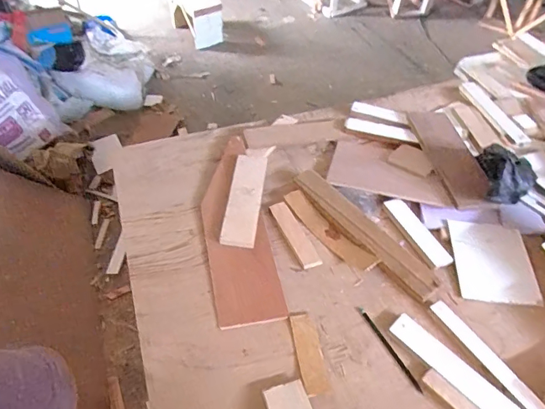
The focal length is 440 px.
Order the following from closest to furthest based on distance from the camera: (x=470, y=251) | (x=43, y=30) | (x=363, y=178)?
(x=470, y=251)
(x=363, y=178)
(x=43, y=30)

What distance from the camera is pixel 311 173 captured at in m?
1.04

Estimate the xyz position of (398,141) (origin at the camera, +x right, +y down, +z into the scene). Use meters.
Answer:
(0.312, -0.157, 1.118)

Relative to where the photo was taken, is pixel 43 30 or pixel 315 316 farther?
pixel 43 30

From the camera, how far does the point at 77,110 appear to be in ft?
7.12

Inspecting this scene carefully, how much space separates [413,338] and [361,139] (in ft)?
1.75

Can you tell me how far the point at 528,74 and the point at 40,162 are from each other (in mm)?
1820

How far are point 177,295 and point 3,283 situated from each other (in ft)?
2.94

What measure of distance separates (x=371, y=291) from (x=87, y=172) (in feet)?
5.04

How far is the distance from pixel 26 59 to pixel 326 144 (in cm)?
160.9

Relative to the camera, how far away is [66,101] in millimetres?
2116

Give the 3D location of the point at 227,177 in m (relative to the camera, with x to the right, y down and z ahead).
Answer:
(-0.104, -0.061, 1.005)

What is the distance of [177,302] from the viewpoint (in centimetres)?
82.6

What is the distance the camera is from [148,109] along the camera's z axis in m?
2.34

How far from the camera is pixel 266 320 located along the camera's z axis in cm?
80.1

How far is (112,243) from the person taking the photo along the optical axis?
1782mm

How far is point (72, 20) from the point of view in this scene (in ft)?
8.26

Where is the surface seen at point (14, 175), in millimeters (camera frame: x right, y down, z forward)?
(-1028, -115, 1691)

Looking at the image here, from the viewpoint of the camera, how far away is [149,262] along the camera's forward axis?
0.87 meters

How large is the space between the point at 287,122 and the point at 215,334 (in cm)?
63.0

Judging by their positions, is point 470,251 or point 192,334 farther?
point 470,251

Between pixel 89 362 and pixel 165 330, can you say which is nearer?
pixel 165 330

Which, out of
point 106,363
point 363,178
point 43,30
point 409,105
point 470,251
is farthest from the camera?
point 43,30
